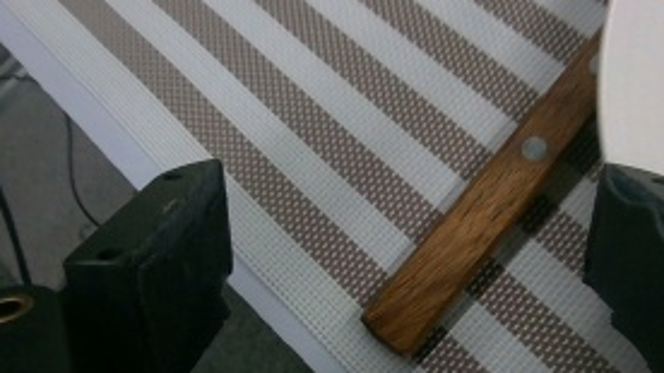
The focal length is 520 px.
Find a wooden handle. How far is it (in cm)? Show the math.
Pixel: (484, 210)
Edges: (382, 339), (591, 69)
Apparent size = √((591 − 382)² + (339 − 69)²) = 341 px
True size ≈ 9.3 cm
Depth = focal length × true size ÷ apparent size = 520 × 9.3 ÷ 341 = 14.2 cm
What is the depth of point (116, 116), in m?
0.17
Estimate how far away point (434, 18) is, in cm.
16.3
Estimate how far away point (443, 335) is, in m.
0.14
